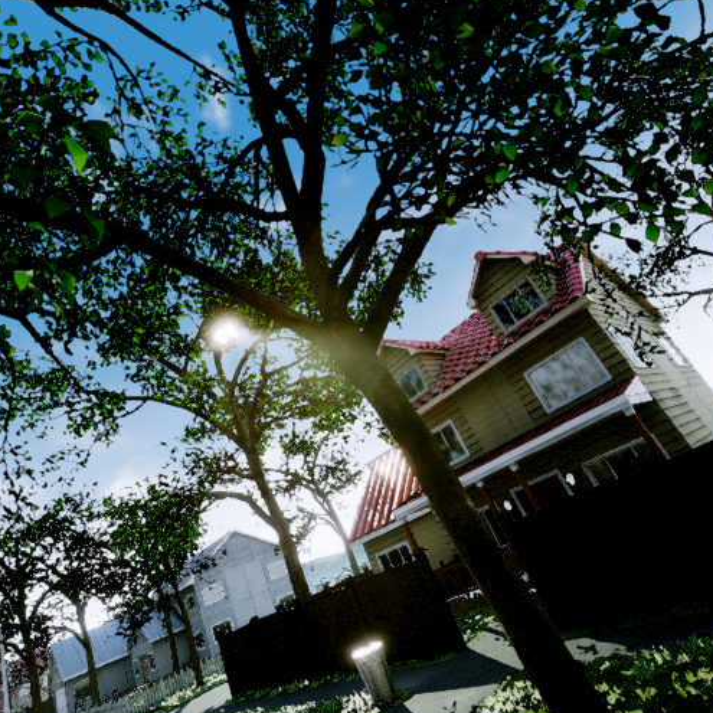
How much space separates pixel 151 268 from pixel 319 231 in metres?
3.87

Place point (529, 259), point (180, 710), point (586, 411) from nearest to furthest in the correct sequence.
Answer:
1. point (586, 411)
2. point (529, 259)
3. point (180, 710)

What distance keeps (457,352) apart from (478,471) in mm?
5450

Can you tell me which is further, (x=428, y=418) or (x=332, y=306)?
(x=428, y=418)

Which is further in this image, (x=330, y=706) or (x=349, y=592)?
(x=349, y=592)

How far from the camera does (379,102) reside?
13.8ft

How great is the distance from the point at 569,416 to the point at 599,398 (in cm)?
90

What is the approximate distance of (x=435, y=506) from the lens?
6.71 meters

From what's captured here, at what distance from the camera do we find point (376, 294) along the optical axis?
483 inches

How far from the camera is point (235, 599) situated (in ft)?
132

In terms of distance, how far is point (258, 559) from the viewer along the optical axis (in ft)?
144

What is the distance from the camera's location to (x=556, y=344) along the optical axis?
1404 centimetres

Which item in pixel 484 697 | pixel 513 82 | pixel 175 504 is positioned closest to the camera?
pixel 484 697

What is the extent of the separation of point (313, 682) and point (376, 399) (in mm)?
11047

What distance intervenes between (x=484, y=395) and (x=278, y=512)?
10657mm

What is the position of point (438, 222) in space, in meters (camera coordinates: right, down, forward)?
(1.26, -2.10, 7.39)

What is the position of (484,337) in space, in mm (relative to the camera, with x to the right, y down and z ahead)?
(4403, -648, 16488)

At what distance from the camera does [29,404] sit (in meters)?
20.7

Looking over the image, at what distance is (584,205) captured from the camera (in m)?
4.59

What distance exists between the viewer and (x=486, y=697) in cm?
741

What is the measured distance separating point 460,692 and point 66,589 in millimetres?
32281

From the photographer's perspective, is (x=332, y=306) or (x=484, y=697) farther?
(x=484, y=697)

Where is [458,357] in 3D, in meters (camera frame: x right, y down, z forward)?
(3.69, 0.06, 17.27)
